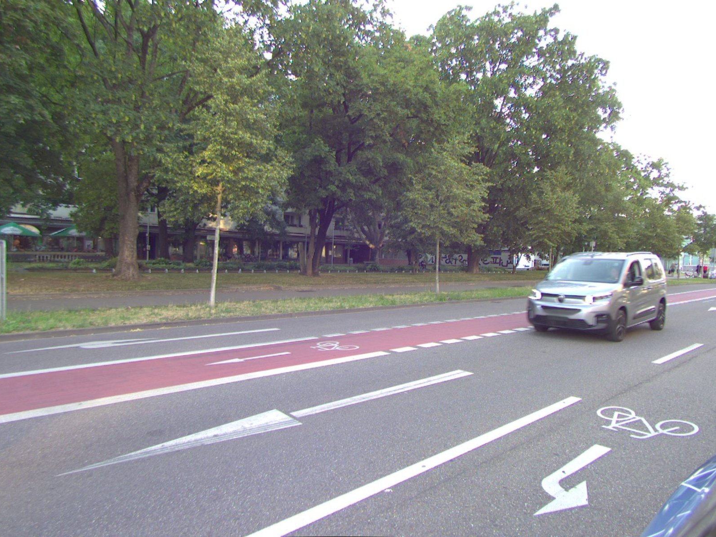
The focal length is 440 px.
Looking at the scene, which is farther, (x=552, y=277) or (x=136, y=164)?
(x=136, y=164)

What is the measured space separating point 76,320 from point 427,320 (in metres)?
8.12

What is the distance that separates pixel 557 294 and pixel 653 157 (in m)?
56.8

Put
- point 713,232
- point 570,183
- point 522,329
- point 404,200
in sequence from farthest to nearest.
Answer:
point 713,232
point 570,183
point 404,200
point 522,329

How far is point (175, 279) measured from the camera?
18.0 meters

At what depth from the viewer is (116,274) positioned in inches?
682

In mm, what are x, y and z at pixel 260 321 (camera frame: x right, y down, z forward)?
(-2425, 1271, 10893)

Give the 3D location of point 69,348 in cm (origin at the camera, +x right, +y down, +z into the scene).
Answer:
(-487, 130, 729)

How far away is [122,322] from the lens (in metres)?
9.60

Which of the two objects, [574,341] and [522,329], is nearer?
[574,341]

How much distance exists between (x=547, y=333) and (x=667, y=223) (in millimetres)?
37320

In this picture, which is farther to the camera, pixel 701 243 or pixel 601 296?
pixel 701 243

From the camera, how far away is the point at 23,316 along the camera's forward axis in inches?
382

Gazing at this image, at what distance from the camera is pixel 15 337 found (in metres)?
8.10

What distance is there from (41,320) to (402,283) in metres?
17.4

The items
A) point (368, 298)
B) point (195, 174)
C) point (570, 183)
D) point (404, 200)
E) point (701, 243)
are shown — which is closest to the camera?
point (195, 174)

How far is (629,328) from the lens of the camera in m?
10.8

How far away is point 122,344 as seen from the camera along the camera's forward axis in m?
7.70

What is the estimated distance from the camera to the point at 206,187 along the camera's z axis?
11.8 metres

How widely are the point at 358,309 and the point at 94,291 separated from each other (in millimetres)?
8526

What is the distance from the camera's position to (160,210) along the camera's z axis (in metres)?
12.4

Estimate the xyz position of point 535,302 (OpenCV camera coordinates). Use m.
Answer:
(3.89, 0.71, 9.96)

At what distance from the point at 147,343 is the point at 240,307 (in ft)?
16.8
